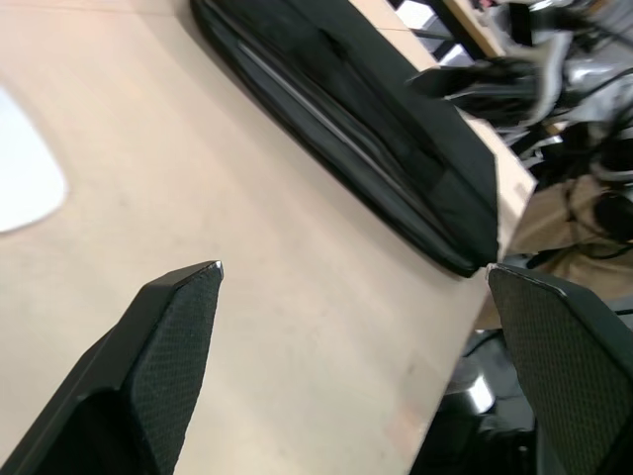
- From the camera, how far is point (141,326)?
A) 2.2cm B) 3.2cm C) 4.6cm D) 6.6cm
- D) 6.6cm
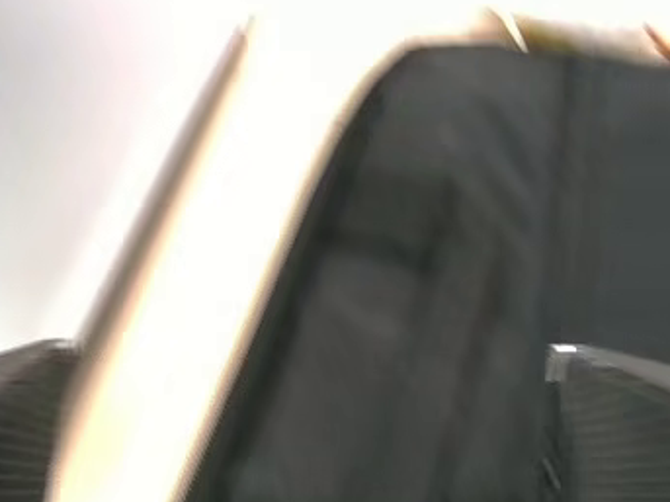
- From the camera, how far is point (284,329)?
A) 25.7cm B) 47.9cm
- A) 25.7cm
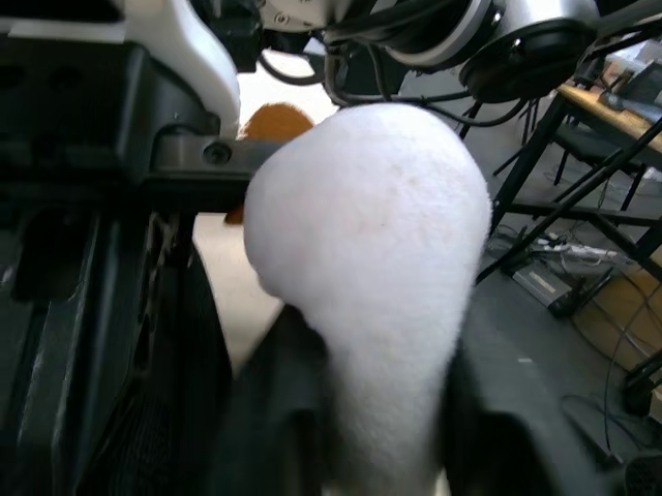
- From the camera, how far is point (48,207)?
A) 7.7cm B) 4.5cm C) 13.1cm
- A) 7.7cm
